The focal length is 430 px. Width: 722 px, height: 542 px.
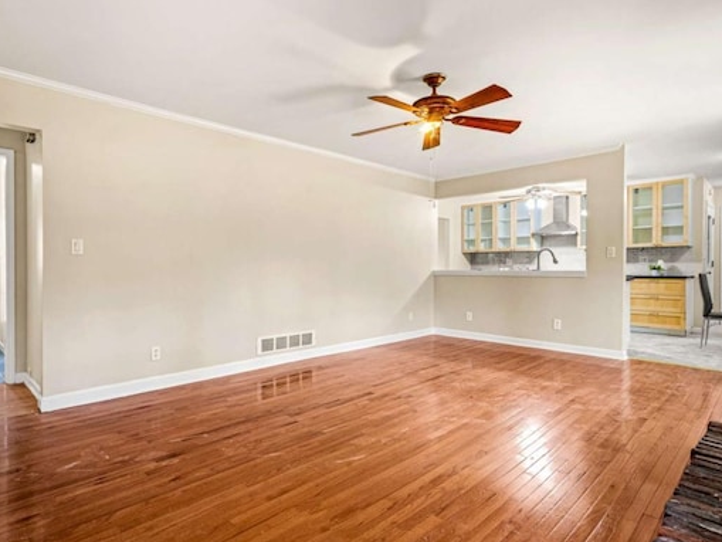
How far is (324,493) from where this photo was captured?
217cm

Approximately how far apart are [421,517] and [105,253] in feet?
10.6

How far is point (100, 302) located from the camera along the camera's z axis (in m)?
3.56

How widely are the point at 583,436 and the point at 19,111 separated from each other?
4740 mm

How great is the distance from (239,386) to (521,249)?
21.6ft

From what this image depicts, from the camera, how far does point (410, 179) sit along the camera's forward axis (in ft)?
22.0

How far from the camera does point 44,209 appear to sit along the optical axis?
3303 mm

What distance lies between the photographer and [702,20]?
2581mm

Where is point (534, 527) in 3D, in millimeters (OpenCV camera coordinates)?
(771, 1146, 1912)

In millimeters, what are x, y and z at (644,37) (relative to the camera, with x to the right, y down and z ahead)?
(1782, -1466, 2763)

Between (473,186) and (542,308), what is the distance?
209 cm

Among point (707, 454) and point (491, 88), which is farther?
point (491, 88)

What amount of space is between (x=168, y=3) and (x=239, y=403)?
2.86 m

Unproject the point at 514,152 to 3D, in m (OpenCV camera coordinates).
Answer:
(1.92, -1.49, 5.46)

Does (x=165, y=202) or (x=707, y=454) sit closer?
(x=707, y=454)

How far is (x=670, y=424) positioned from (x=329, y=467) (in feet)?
8.30

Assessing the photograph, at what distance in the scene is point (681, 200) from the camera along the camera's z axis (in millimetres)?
7064

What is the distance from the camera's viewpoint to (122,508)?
200 cm

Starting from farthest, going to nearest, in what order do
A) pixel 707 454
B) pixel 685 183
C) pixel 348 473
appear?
pixel 685 183, pixel 348 473, pixel 707 454

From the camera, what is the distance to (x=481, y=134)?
184 inches

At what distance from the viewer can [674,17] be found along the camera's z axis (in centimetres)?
254

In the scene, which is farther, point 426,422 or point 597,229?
point 597,229

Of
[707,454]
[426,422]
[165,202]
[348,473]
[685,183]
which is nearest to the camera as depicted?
[707,454]
